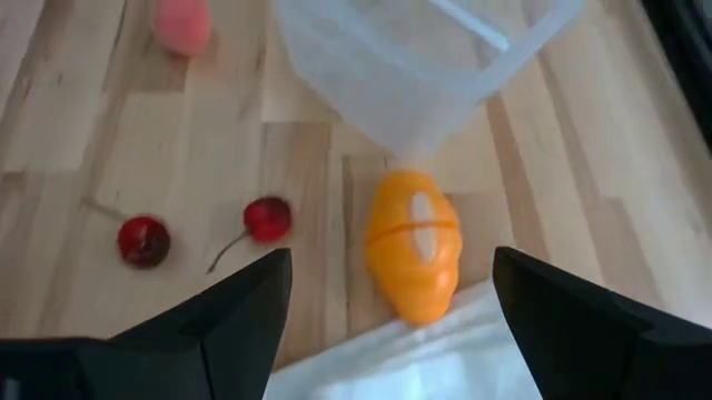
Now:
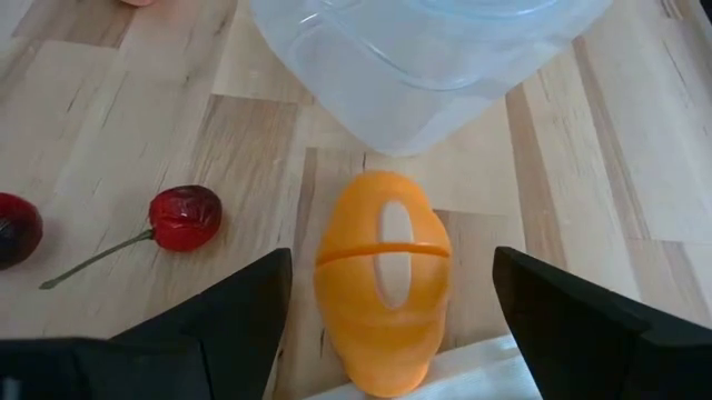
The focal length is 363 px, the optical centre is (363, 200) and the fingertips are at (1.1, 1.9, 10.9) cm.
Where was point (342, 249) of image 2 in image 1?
[387, 228]
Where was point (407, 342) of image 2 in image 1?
[436, 287]
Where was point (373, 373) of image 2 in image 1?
[414, 308]
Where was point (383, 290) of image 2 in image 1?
[418, 254]
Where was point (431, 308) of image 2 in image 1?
[449, 263]
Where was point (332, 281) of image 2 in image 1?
[383, 251]
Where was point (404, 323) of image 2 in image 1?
[433, 275]
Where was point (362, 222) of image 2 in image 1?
[398, 210]
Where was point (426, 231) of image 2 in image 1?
[442, 211]
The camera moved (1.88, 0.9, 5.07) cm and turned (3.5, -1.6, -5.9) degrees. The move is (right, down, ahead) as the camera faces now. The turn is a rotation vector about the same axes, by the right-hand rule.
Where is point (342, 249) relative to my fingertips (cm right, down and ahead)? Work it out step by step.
Match in image 1: (387, 228)
Lens distortion: small
With the camera's turn undone = (387, 228) rotated by (-3.5, 1.6, 5.9) degrees = (393, 253)
Parallax in x = 393 − 342 = 51 px
Pixels from centre = 393 − 363 = 30 px
Depth = (focal length × move right − pixels from centre × move ahead) / parallax = (363 × 1.88 − 30 × 5.07) / 51 = (682.44 − 152.1) / 51 = 530.34 / 51 = 10.4 cm
Right of the camera = (x − centre x) × depth / focal length = (342 − 363) × 10.4 / 363 = -0.6 cm
Down from the camera = (y − centre y) × depth / focal length = (249 − 200) × 10.4 / 363 = 1.4 cm
From the fingertips = (right, down, depth) − fingertips = (-0.6, 1.4, 10.4) − (1.1, 1.9, 10.9) = (-1.7, -0.5, -0.5) cm
Between the fingers? yes
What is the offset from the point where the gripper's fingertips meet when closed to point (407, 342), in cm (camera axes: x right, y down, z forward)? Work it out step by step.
Match in image 1: (436, 287)
Lens distortion: small
With the camera's turn undone = (436, 287) rotated by (-3.5, 1.6, 5.9) degrees = (437, 319)
Parallax in x = 437 − 407 = 30 px
Pixels from centre = 437 − 363 = 74 px
Depth = (focal length × move right − pixels from centre × move ahead) / parallax = (363 × 1.88 − 74 × 5.07) / 30 = (682.44 − 375.18) / 30 = 307.26 / 30 = 10.2 cm
Right of the camera = (x − centre x) × depth / focal length = (407 − 363) × 10.2 / 363 = 1.2 cm
Down from the camera = (y − centre y) × depth / focal length = (342 − 200) × 10.2 / 363 = 4.0 cm
From the fingertips = (right, down, depth) − fingertips = (1.2, 4.0, 10.2) − (1.1, 1.9, 10.9) = (0.1, 2.1, -0.7) cm
Between the fingers? maybe
